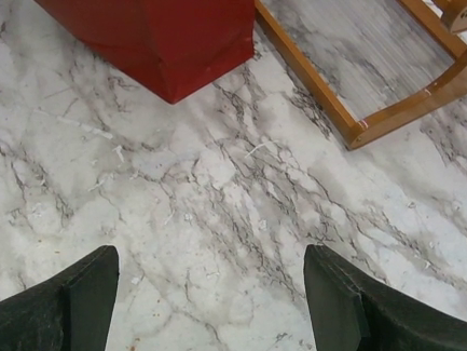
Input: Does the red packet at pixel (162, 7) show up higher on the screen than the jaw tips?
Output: Yes.
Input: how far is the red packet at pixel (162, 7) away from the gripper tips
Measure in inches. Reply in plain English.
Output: Close to 10.8 inches.
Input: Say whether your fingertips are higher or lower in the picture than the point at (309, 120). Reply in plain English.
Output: The fingertips are lower in the picture.
